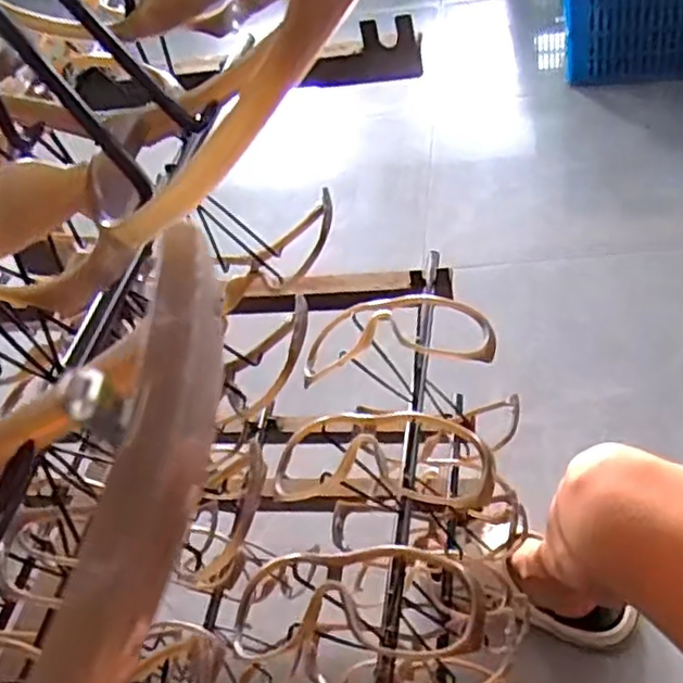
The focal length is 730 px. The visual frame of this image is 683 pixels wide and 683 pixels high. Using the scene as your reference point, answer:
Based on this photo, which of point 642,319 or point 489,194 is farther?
point 489,194

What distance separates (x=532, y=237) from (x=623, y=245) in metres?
0.152

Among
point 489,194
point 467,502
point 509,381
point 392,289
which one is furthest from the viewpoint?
point 489,194

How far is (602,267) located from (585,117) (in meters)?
0.468

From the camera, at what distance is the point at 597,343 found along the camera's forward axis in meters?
1.050

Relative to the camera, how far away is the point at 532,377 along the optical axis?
1023mm

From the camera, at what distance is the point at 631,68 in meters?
1.415

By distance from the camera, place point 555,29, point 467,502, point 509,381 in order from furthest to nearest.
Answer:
point 555,29 → point 509,381 → point 467,502

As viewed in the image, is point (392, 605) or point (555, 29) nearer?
point (392, 605)

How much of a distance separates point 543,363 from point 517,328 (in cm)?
6.9

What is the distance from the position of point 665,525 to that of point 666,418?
59.0 centimetres

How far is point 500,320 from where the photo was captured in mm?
1081

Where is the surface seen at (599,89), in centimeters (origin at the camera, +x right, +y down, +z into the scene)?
(54.2, -52.1, 145.7)

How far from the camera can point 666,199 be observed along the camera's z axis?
128.1 centimetres

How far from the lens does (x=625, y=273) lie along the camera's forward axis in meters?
1.127

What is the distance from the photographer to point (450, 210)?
1.349 metres

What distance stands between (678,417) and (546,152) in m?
0.639

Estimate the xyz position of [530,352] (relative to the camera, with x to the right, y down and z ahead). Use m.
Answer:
(0.283, 0.016, 1.046)

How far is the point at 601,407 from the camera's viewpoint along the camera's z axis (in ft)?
3.251

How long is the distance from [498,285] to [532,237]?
154mm

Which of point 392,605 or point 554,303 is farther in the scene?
point 554,303

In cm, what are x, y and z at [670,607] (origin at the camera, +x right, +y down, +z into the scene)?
(20.4, 16.3, 43.3)

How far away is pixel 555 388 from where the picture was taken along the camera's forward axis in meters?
1.010
